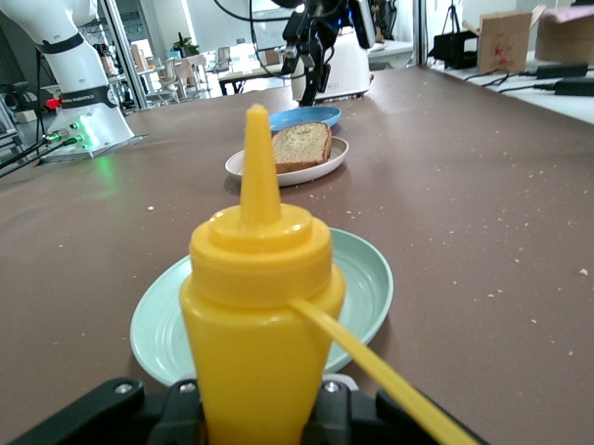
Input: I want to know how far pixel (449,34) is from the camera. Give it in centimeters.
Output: 129.1 cm
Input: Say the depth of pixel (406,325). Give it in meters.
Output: 0.271 m
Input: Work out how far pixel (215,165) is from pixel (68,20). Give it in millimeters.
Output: 517 mm
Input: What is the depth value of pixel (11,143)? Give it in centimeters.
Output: 169.4 cm
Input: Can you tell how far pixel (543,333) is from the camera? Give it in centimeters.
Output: 24.4 cm
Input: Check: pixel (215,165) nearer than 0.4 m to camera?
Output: no
